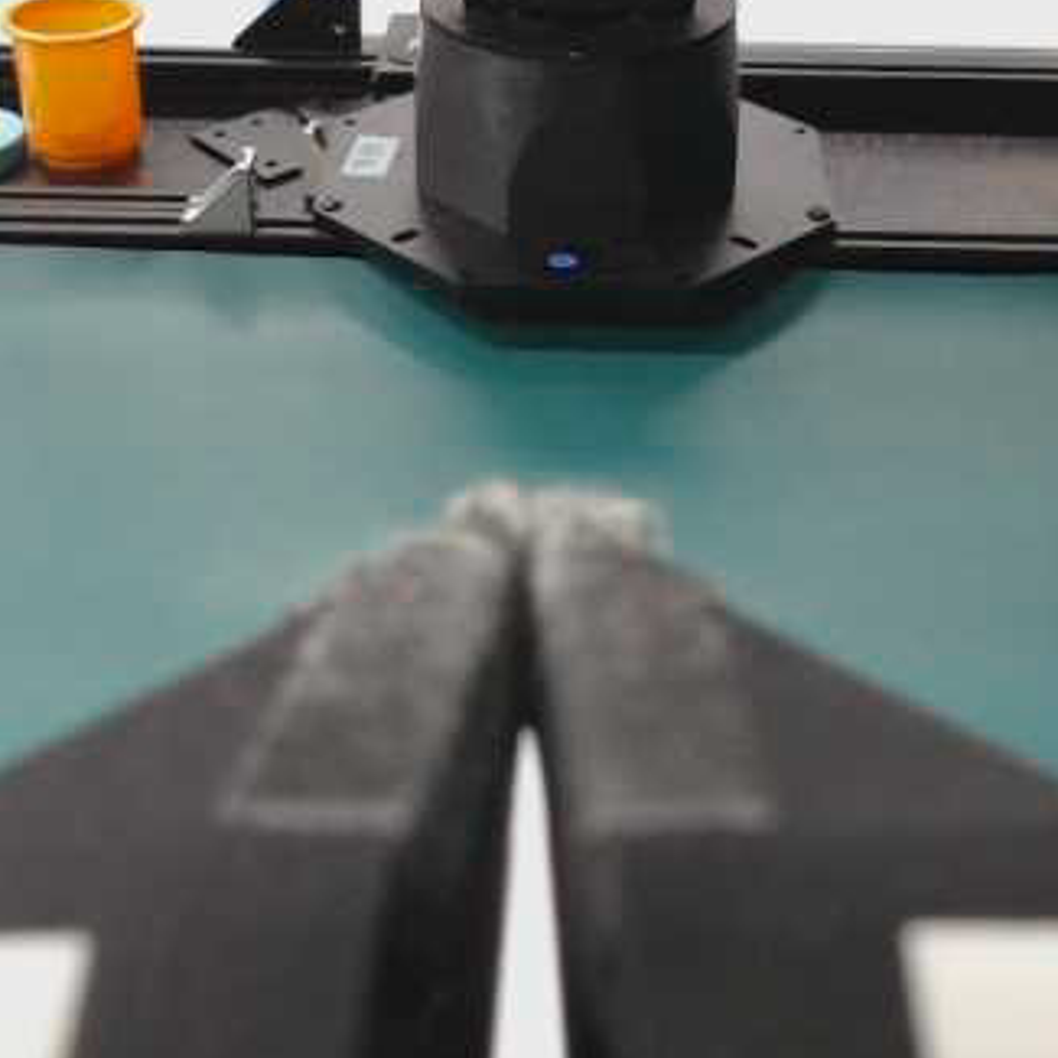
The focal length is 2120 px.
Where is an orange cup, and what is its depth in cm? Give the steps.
Pixel: (73, 37)
Edge pixels: (17, 79), (138, 79)
Apparent size = 138 − 17 = 121 px
True size ≈ 4.9 cm
Depth = focal length × true size ÷ apparent size = 2120 × 4.9 ÷ 121 = 85.9 cm
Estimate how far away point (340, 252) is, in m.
0.824
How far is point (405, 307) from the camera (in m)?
0.792
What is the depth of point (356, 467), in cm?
69.9
